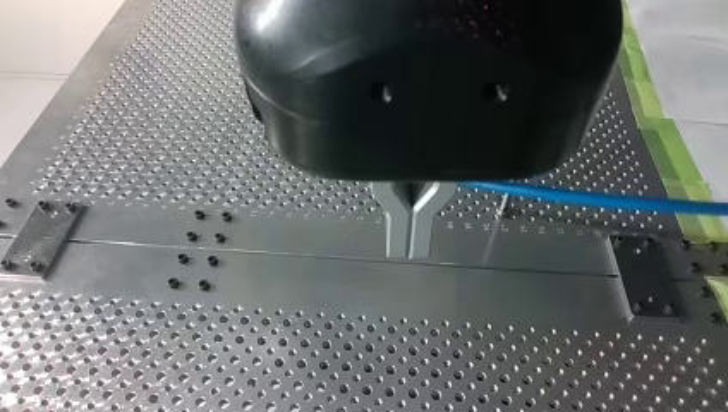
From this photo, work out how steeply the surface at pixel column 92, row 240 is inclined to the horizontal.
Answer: 0 deg.
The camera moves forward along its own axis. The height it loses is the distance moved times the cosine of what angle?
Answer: 42 deg.
